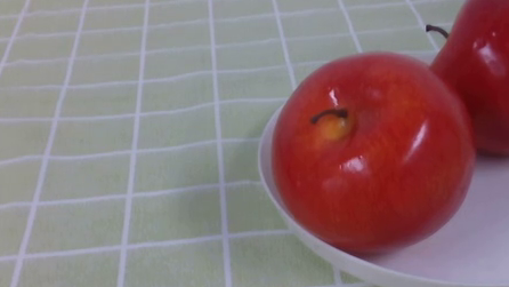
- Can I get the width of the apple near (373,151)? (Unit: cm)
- 8.2 cm
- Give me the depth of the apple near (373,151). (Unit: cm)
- 26.3 cm
